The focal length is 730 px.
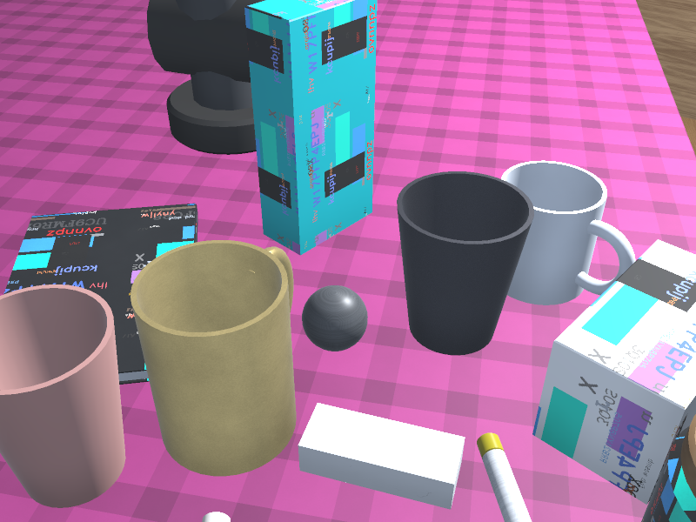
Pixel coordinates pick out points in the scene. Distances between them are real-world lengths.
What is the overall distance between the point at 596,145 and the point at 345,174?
0.289 meters

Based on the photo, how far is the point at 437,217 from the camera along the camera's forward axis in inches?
19.14

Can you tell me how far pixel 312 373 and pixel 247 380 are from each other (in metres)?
0.104

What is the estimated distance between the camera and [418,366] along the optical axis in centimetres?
46.9

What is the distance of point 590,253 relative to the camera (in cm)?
50.7

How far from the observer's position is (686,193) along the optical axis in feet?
2.103

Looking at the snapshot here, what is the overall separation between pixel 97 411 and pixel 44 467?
0.039 metres

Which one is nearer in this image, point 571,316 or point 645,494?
point 645,494

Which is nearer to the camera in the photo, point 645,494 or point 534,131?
point 645,494

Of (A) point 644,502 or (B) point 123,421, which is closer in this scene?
(A) point 644,502

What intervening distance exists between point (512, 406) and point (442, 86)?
1.575 feet

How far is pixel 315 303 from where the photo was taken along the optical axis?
0.460 meters

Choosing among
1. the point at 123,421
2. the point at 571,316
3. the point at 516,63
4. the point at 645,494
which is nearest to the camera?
the point at 645,494

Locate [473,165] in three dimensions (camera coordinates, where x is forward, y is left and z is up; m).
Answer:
(0.681, -0.117, 0.089)

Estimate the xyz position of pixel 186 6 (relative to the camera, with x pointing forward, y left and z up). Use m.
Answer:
(0.633, 0.140, 0.221)

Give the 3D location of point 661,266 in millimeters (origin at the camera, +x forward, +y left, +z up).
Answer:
(431, -185, -3)

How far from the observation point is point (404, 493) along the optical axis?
38.8 cm

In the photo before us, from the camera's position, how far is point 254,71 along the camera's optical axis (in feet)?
1.652

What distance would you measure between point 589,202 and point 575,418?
186mm

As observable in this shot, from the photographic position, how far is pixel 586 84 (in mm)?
832

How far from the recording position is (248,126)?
68.1cm

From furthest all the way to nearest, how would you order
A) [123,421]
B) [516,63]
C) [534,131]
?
1. [516,63]
2. [534,131]
3. [123,421]

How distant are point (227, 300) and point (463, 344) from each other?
15.4 cm
